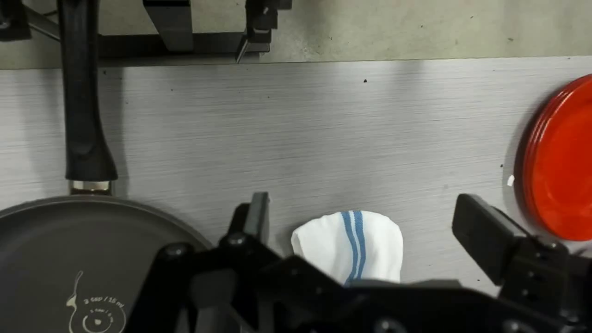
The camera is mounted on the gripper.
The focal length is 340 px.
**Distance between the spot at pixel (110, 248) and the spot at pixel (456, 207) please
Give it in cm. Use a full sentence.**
The segment joining the spot at pixel (110, 248) and the spot at pixel (456, 207) has a length of 35.5 cm.

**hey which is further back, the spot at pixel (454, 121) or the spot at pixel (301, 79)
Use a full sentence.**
Depth comparison of the spot at pixel (454, 121) and the spot at pixel (301, 79): the farther is the spot at pixel (454, 121).

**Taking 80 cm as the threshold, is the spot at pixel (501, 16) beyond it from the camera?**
Yep

